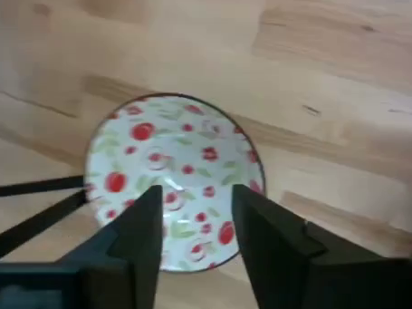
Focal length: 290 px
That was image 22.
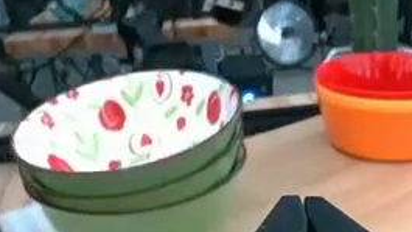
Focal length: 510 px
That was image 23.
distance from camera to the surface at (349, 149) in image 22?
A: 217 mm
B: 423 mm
A
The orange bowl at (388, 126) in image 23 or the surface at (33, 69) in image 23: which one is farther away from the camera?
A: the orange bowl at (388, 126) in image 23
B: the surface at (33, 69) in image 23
B
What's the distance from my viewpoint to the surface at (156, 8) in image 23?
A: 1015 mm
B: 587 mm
B
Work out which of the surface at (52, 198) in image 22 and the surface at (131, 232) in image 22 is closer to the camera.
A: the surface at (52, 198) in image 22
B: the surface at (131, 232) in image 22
B
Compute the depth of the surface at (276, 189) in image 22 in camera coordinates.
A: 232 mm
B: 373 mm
A
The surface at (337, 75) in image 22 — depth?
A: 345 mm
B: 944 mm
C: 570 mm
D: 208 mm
D
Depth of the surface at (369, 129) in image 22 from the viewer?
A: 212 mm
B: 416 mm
A
